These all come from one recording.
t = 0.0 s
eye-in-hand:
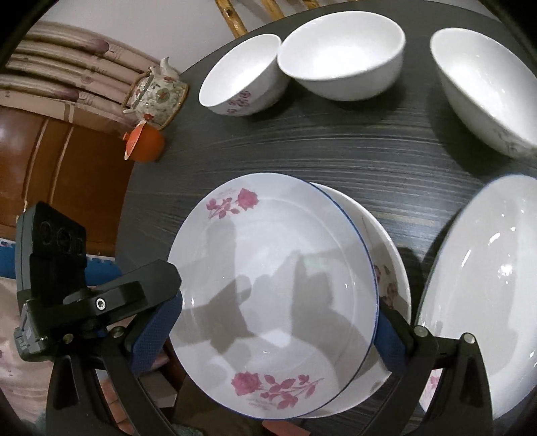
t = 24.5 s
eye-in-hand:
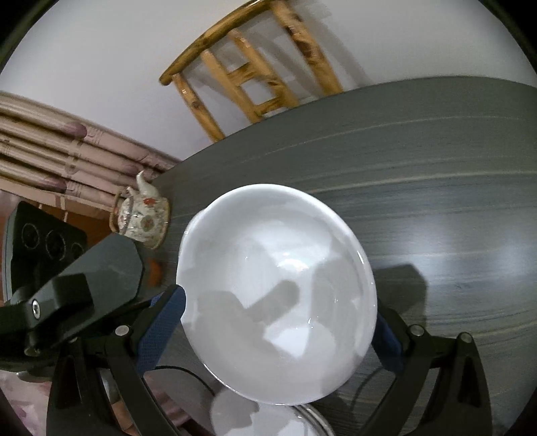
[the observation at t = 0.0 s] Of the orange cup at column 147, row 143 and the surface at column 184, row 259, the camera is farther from the orange cup at column 147, row 143.
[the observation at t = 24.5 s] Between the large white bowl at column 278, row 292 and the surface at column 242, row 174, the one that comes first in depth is the large white bowl at column 278, row 292.
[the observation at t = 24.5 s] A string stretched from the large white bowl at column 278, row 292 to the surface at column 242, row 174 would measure 23.6 centimetres.
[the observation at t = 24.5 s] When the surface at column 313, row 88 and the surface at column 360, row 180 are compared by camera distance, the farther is the surface at column 313, row 88.
